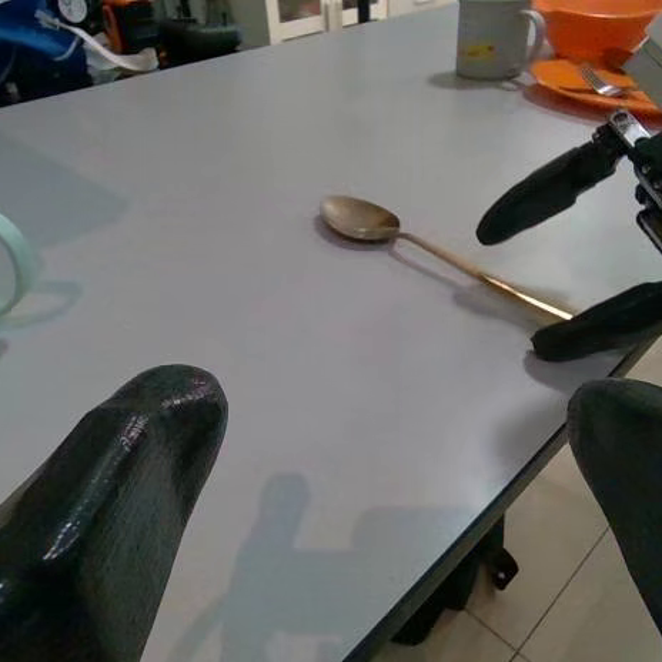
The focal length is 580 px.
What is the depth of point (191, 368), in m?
0.09
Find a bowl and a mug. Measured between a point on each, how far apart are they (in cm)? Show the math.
Bowl: at (591, 42), depth ≈ 63.6 cm
Mug: at (492, 53), depth ≈ 61.1 cm
Gap across the image ≈ 11.8 cm
Depth gap = 63.6 - 61.1 = 2.5 cm
Total distance = sqrt(gap across the image^2 + depth gap^2) = sqrt(11.8^2 + 2.5^2) = 12.1 cm
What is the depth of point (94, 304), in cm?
30.1
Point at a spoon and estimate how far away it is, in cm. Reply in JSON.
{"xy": [363, 221], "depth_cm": 35.4}
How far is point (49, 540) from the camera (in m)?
0.06
